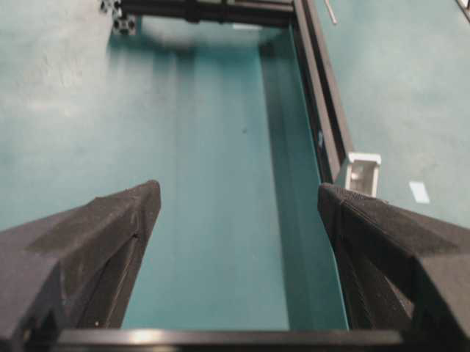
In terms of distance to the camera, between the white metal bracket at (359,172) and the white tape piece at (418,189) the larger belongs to the white tape piece.
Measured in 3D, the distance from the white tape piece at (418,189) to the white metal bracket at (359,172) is 9.1 centimeters.
